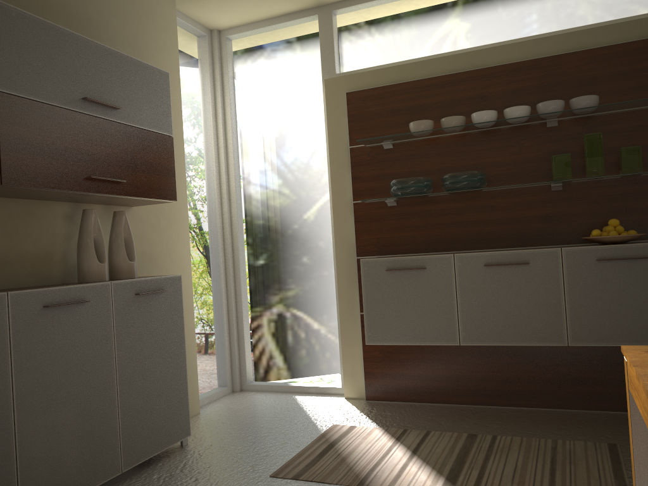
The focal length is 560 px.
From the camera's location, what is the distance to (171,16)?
158 inches

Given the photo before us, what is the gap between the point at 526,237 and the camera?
364 cm

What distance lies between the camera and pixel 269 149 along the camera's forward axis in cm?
453

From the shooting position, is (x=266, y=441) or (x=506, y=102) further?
(x=506, y=102)

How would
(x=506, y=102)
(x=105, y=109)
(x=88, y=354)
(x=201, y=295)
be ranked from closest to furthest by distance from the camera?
1. (x=88, y=354)
2. (x=105, y=109)
3. (x=506, y=102)
4. (x=201, y=295)

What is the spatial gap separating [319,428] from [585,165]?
2.28 meters

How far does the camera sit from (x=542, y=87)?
11.8 ft

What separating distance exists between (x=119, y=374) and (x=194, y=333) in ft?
3.85

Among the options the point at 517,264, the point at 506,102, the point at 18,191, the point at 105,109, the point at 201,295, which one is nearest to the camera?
the point at 18,191

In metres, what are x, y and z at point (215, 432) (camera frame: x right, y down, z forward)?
(-0.69, 1.20, 3.56)

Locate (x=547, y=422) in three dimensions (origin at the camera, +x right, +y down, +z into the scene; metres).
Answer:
(1.33, 1.07, 3.35)

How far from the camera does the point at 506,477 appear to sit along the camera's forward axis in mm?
2593

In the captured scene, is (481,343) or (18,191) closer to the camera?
(18,191)

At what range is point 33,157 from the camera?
2.46 meters

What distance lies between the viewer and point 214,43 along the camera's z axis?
4646mm

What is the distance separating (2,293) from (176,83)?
2.21 m

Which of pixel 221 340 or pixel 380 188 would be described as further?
pixel 221 340

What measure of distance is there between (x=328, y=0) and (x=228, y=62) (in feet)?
3.26

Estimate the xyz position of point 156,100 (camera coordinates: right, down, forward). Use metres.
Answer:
(-0.97, -0.83, 3.27)

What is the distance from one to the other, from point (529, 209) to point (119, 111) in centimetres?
254

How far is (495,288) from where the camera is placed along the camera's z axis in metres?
3.39

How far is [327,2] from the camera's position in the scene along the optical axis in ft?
14.1

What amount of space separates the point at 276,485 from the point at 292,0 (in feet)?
11.0
